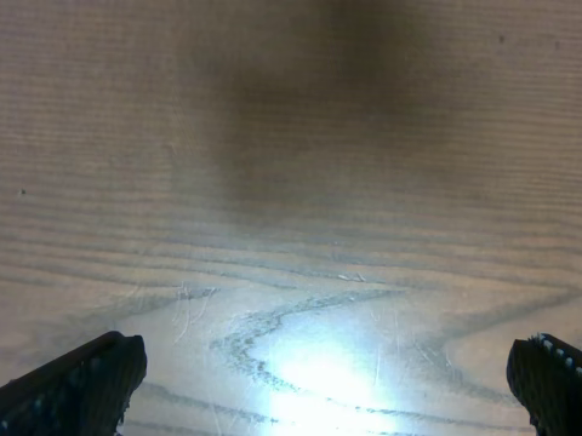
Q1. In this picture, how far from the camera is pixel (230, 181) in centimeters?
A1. 22.8

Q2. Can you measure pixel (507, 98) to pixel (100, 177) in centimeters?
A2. 23.8

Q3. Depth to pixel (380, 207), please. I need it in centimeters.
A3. 22.6

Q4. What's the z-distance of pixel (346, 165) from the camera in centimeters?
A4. 22.5

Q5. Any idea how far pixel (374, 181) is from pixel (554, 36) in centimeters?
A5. 13.7

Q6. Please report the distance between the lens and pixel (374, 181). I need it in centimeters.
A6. 22.5

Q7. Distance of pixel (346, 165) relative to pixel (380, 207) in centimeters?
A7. 3.2

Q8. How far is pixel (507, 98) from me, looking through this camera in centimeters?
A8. 21.9

